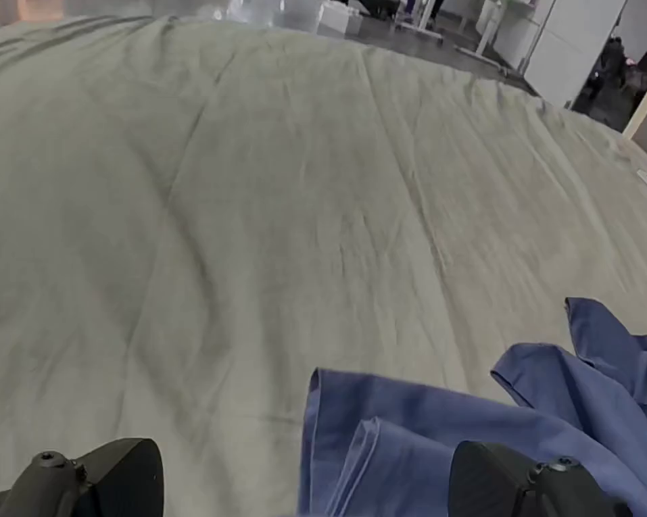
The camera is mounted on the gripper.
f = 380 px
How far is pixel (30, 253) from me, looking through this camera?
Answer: around 21.9 cm
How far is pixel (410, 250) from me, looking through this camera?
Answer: around 30.7 cm
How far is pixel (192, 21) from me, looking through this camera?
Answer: around 65.7 cm
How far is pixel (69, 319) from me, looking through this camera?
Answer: around 19.7 cm
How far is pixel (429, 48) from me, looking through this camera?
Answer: around 297.5 cm
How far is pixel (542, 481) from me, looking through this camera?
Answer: around 6.6 cm
